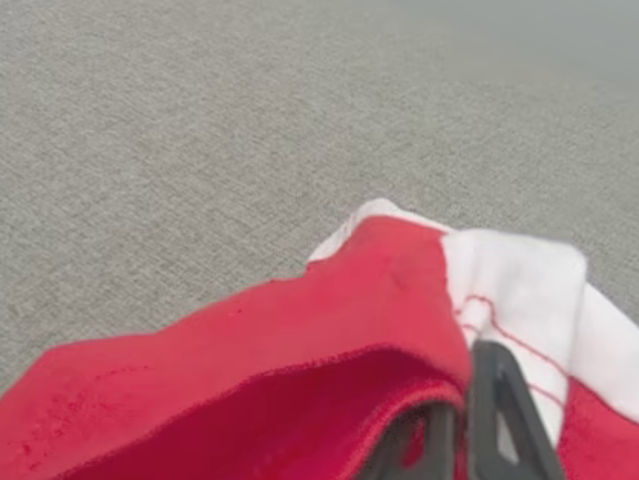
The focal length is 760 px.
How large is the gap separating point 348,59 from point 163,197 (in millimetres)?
119

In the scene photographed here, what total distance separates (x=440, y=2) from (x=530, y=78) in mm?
381

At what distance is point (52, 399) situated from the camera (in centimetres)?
13.1

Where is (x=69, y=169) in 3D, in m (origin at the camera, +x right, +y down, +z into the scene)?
(-0.077, -0.021, 0.256)

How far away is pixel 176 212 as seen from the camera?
0.24 m

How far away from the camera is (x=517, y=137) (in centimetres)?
27.4

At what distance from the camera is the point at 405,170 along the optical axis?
0.831ft

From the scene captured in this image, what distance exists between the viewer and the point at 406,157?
0.26m

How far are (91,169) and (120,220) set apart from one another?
29 mm

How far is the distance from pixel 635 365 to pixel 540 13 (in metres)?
0.54

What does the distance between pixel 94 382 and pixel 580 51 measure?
566mm

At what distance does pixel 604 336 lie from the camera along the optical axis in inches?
5.57

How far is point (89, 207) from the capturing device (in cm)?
24.0

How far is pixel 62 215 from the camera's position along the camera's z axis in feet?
0.78

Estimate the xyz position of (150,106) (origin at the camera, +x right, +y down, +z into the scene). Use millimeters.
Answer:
(-58, -47, 287)

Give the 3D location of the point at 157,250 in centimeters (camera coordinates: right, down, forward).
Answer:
(-4.4, 0.3, 22.3)

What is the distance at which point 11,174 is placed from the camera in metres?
0.26
